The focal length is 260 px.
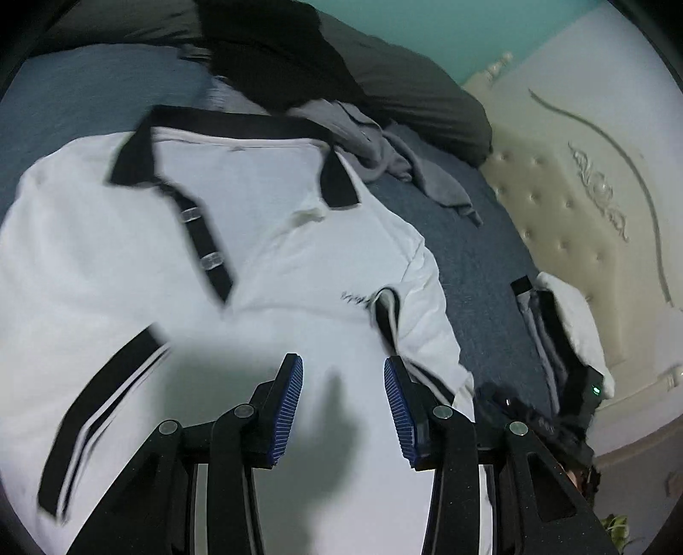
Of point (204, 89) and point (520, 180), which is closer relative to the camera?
point (204, 89)

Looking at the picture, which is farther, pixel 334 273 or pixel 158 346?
pixel 334 273

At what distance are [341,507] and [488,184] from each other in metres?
1.039

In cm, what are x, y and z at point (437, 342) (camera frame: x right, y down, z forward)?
(11.5, 6.1, 29.0)

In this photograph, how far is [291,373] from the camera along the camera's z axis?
4.05 inches

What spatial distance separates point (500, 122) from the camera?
2.405 ft

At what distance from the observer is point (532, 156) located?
0.660 metres

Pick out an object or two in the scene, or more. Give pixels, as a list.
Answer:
- headboard (589,179)

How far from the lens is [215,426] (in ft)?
0.220

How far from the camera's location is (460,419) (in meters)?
0.071

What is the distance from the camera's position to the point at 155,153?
0.609 ft

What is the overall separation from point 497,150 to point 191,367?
3.618 feet

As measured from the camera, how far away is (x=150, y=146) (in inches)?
6.77

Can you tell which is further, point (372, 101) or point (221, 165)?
point (372, 101)

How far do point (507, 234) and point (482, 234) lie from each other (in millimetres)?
192

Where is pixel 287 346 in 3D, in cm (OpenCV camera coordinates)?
(-3.7, 4.0, 18.6)

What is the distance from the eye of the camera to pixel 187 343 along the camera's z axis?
14.6 cm

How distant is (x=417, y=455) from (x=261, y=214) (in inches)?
8.79
